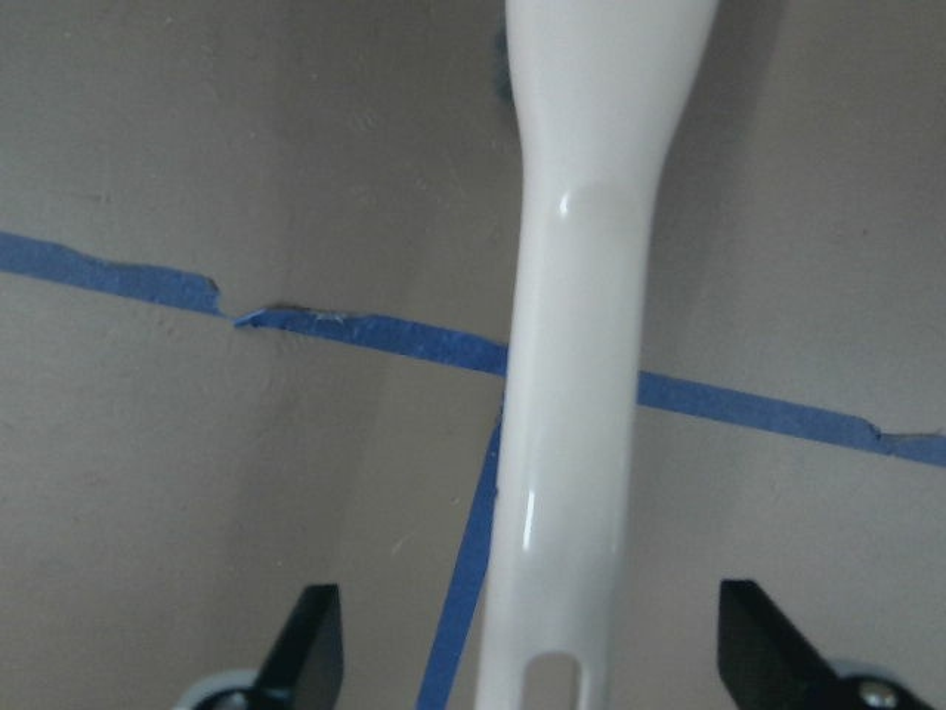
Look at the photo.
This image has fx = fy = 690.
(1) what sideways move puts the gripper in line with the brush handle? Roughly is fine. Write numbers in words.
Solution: right by one centimetre
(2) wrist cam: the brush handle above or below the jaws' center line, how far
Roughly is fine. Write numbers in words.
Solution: up by eleven centimetres
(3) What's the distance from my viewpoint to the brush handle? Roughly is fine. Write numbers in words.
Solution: twelve centimetres
